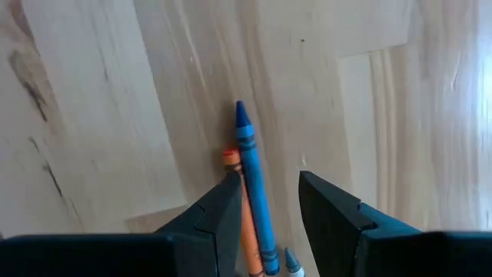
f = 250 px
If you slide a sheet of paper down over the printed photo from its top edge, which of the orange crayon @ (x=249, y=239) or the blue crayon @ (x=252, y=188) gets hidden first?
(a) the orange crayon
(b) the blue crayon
b
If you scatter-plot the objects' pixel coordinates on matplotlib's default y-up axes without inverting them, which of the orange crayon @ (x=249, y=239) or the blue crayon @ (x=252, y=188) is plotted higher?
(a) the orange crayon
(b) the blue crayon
a
